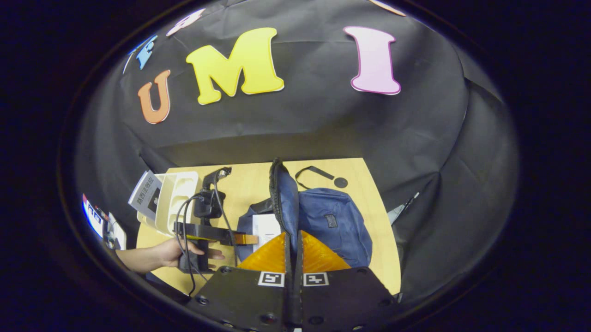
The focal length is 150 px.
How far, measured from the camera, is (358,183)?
23.97 inches

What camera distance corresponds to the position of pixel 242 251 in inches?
16.03

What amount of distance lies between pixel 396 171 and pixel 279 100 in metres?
0.70

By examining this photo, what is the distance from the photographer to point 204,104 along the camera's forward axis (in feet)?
1.59

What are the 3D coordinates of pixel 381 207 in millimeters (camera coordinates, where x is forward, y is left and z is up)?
(512, -343, -120)

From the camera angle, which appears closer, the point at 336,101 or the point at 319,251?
the point at 319,251

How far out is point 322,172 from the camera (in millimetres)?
670

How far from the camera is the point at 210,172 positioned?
2.447 ft

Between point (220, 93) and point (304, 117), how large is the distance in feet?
1.17

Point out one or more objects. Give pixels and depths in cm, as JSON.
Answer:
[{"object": "shelf", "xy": [177, 200], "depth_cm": 40.5}]

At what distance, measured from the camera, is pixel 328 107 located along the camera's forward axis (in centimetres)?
48.8

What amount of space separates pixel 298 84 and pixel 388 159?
571mm

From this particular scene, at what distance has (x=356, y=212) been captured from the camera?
1.485 feet

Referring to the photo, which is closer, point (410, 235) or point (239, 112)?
point (239, 112)

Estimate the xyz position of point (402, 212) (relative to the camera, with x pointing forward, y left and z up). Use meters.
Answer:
(0.959, -0.880, -0.294)

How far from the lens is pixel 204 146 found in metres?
0.65

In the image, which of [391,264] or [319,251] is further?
[391,264]

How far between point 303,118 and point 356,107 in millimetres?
209
